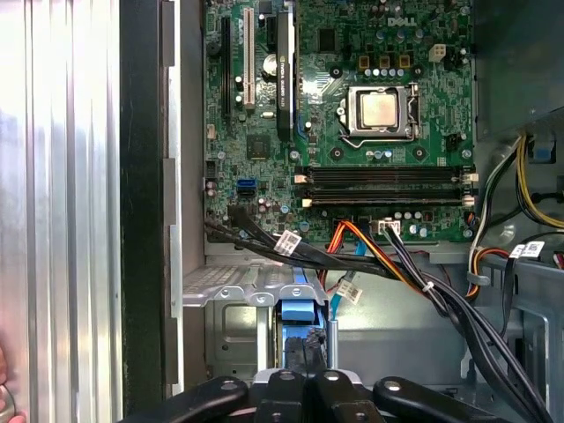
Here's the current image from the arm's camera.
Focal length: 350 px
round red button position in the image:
not in view
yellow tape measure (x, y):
no yellow tape measure in view
